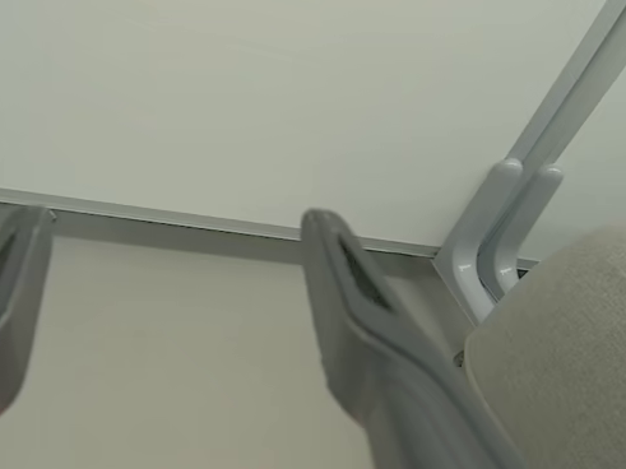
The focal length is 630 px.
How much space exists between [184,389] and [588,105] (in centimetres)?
60.2

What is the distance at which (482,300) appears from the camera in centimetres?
88.3

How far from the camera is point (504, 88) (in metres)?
0.799

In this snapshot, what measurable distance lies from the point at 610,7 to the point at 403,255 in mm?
384

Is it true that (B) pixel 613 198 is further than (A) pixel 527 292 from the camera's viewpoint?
Yes

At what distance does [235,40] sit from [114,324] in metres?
0.336

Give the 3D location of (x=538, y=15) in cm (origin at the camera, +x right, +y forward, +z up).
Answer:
(24.1, 75.3, 24.0)

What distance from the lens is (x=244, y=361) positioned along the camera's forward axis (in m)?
0.699

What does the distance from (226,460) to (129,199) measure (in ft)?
1.108

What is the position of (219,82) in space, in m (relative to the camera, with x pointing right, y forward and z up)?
(-0.101, 0.684, 0.169)

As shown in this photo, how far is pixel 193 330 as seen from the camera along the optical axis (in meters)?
0.701

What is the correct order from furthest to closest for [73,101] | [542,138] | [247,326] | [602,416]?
[542,138] → [247,326] → [73,101] → [602,416]

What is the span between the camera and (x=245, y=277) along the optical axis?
2.670ft

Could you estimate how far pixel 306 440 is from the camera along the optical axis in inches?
25.67

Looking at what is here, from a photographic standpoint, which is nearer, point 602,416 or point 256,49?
point 602,416

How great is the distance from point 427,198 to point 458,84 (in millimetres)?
158

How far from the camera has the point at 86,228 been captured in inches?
29.85

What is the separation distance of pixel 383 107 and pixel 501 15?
153mm

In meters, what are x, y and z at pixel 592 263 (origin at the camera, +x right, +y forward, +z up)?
(0.238, 0.611, -0.025)

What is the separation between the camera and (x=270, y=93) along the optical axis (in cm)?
71.3

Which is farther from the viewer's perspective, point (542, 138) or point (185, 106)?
point (542, 138)

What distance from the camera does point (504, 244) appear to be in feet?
3.062

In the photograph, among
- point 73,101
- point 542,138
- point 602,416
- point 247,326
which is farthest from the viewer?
point 542,138
